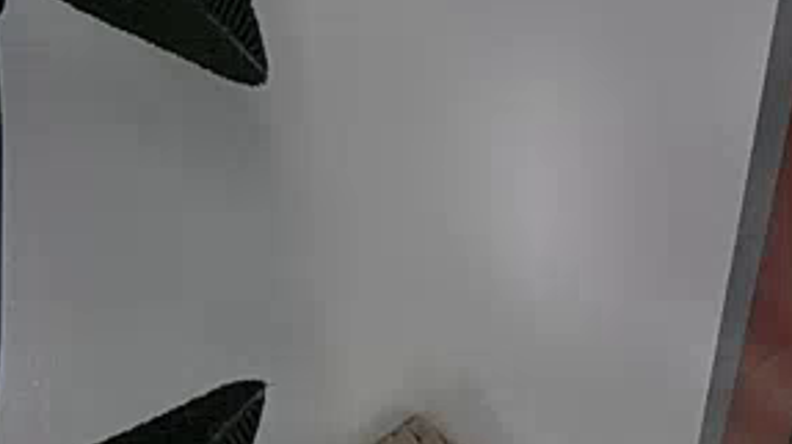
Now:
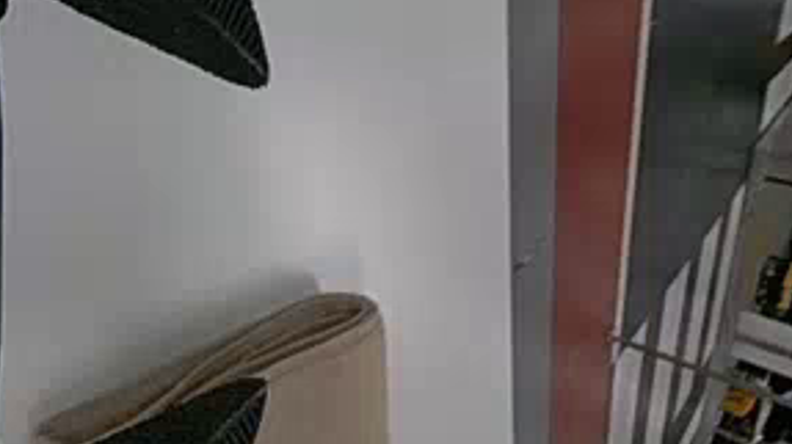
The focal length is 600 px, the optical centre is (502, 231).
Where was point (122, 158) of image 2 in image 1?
[279, 185]
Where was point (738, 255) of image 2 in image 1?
out of view
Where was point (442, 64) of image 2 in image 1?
[683, 70]
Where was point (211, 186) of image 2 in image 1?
[379, 217]
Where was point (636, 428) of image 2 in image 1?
out of view
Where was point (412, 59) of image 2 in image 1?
[645, 63]
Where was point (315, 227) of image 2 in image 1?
[497, 264]
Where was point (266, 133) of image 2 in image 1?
[451, 156]
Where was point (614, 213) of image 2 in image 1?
out of view
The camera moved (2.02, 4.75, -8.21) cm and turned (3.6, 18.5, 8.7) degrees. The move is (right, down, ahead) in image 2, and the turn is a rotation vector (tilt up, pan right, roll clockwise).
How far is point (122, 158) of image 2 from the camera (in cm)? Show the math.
In image 1: (279, 185)
Lens distortion: small
Corrected for the turn = (279, 185) rotated by (-3.6, -18.5, -8.7) degrees = (17, 275)
Shift in y = 275 - 158 = 117 px
Pixels from centre = 275 - 231 = 44 px
Depth = (focal length × move down - pixels from centre × move ahead) / shift = (600 × 4.75 - 44 × (-8.21)) / 117 = (2850 - (-361.24)) / 117 = 3211.24 / 117 = 27.4 cm
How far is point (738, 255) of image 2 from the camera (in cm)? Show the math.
In image 1: out of view, so can't triangulate
Depth by eye ≈ 669.6 cm
